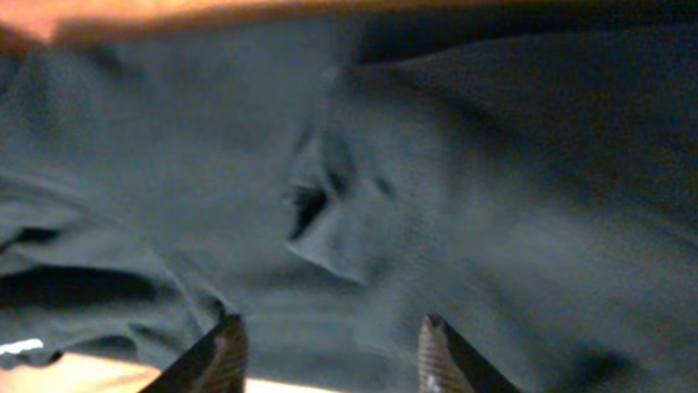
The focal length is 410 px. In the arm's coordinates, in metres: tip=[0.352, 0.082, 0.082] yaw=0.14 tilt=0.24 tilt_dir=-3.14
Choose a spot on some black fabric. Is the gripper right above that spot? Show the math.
Black fabric: at (331, 177)
Going straight down, the gripper lands at: (378, 217)
Offset right in the picture ~ -0.019 m
Offset up in the picture ~ 0.015 m
Picture right, in the arm's axes = (cos(yaw), sin(yaw)) = (cos(0.14), sin(0.14)) = (0.990, 0.140)
Picture up, in the arm's axes = (-sin(yaw), cos(yaw)) = (-0.140, 0.990)
Move = offset right * picture right + offset up * picture up = -0.019 * (0.990, 0.140) + 0.015 * (-0.140, 0.990) = (-0.021, 0.012) m
Goal = tip + move = (0.352, 0.082) + (-0.021, 0.012) = (0.331, 0.094) m
Distance to move = sqrt((-0.021)**2 + 0.012**2) = 0.024 m
Lined up (within 0.02 m)? 0.024 >= 0.02, so no
